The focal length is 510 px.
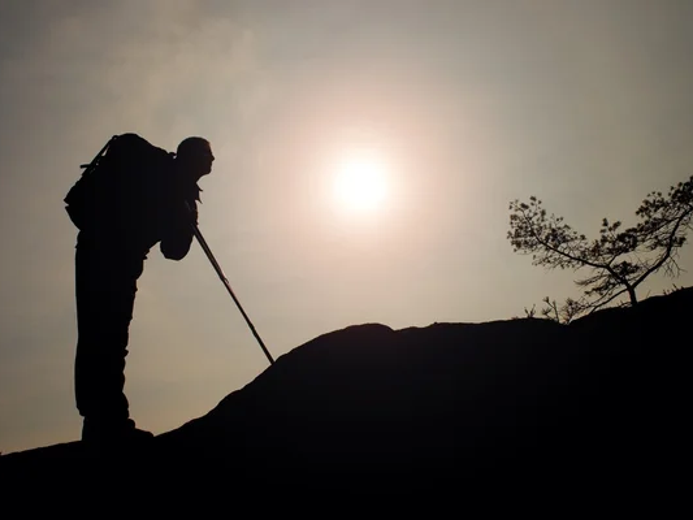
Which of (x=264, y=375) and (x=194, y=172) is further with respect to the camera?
(x=194, y=172)

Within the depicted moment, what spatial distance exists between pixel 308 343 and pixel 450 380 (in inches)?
63.4

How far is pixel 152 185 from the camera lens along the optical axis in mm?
5769

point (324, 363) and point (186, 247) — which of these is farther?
point (186, 247)

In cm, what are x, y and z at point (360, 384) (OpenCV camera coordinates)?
(13, 117, 476)

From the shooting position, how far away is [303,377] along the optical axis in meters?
5.01

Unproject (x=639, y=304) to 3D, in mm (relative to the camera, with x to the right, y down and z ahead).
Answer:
(3332, 513, 5794)

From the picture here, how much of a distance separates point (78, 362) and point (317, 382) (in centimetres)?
241

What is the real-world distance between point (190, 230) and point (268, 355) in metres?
1.83

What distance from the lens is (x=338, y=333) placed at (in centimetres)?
555

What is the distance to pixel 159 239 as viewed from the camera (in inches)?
235

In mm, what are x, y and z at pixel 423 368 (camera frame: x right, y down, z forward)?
(735, 1041, 4862)

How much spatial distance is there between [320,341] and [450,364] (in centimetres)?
143

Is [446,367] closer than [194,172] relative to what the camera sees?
Yes

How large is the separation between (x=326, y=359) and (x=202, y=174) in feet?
9.61

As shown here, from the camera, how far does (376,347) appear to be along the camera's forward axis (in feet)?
17.2

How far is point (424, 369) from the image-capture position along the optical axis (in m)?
4.84

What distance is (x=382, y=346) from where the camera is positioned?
5.27m

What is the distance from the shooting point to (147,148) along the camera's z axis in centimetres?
582

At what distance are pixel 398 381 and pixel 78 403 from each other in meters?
3.15

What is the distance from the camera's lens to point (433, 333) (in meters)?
5.44
